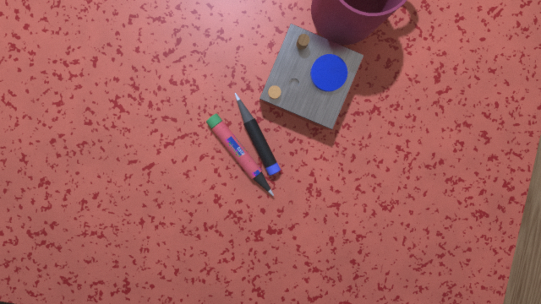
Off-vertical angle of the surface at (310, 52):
89°
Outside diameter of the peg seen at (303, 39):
1.4 cm
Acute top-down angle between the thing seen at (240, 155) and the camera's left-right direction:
52°
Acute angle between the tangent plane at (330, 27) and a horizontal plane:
90°
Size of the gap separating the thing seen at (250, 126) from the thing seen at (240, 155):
0.5 cm
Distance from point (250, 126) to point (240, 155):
4.0 cm
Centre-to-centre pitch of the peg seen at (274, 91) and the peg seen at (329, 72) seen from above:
7.1 cm
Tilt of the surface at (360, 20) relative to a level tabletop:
90°
